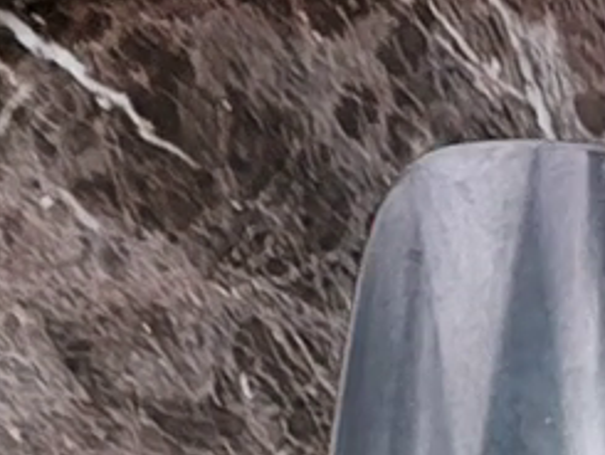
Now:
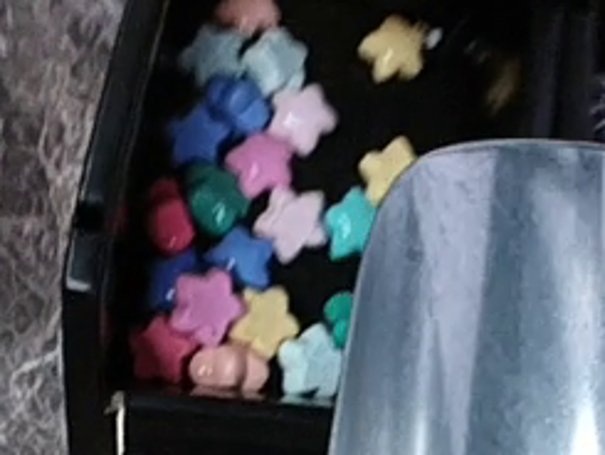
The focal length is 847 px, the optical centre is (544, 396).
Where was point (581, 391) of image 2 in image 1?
moved
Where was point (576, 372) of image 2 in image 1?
moved
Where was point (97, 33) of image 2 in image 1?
out of view
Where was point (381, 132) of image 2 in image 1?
out of view
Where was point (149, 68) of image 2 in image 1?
out of view
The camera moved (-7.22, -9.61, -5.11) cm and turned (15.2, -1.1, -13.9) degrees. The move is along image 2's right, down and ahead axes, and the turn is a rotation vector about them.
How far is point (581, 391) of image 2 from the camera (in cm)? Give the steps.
Same point in image 1: it moved, so can't triangulate
Depth by eye ≈ 10.9 cm
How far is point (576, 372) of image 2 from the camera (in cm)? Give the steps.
Same point in image 1: it moved, so can't triangulate
Depth by eye ≈ 11.0 cm
